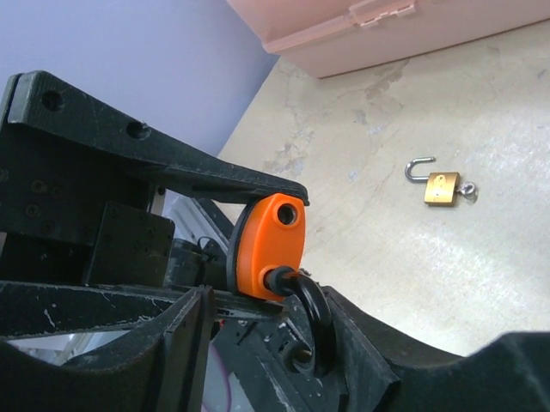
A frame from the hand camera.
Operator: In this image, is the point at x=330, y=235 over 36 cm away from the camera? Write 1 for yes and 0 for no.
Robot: 1
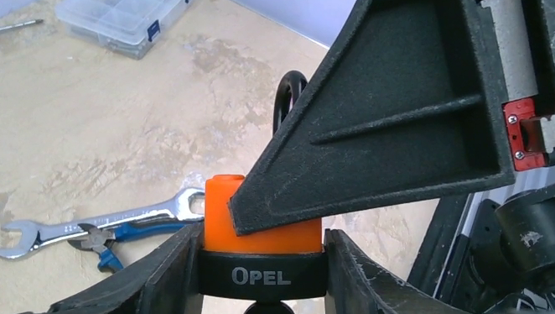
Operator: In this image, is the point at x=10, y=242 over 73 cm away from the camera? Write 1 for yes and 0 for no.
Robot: 0
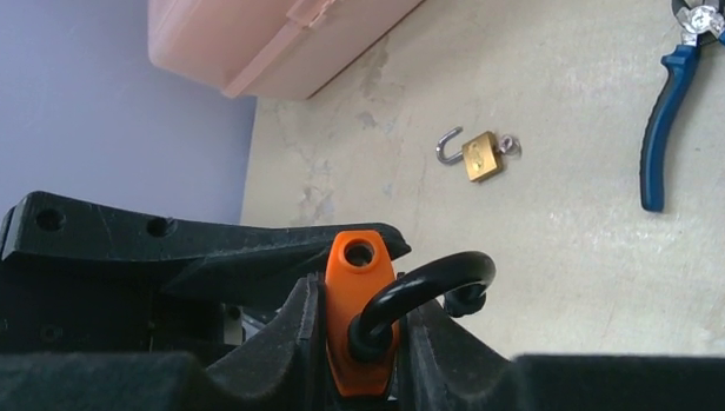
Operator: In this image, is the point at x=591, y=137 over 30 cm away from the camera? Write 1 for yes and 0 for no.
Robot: 1
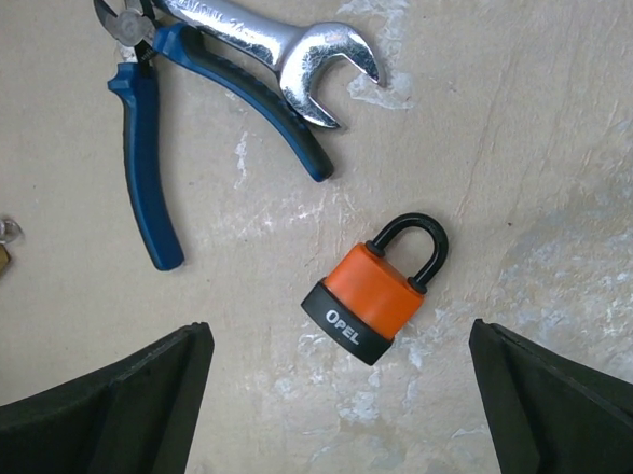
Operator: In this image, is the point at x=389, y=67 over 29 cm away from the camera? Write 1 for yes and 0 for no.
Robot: 0
